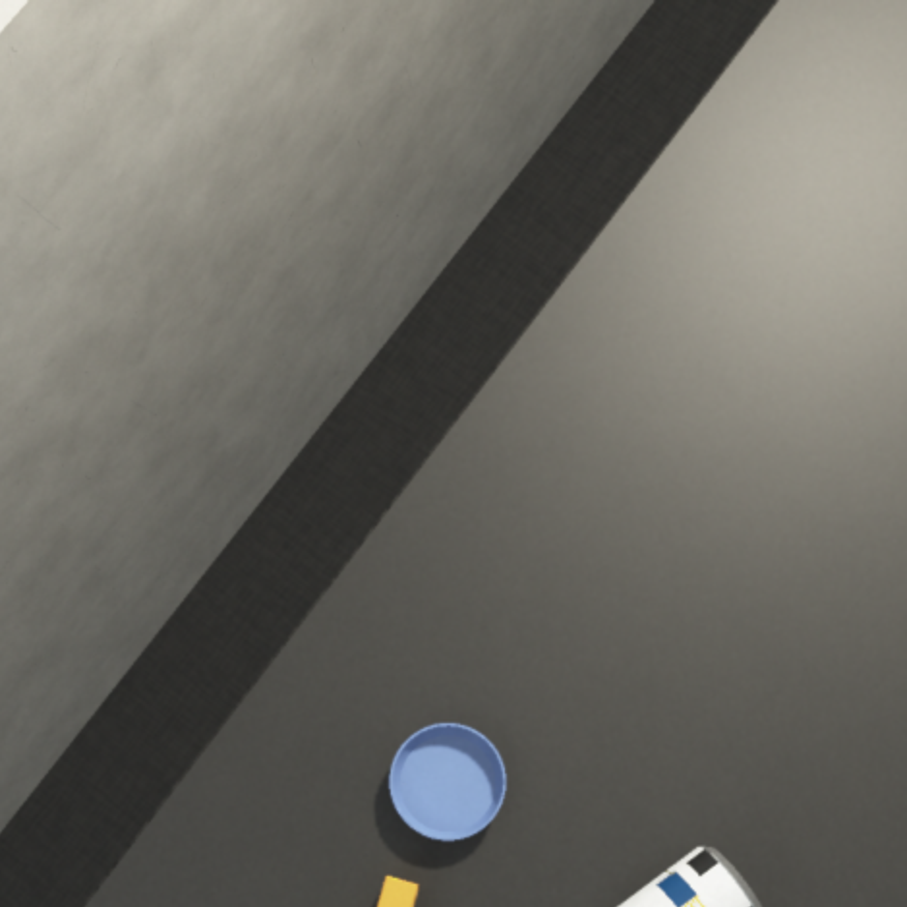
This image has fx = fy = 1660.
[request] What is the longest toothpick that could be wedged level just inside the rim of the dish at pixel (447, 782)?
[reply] roughly 5.9 cm
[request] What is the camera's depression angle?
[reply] roughly 73°
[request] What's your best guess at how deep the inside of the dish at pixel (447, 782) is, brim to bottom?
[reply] roughly 1.1 cm
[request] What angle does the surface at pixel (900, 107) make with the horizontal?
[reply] roughly 0°
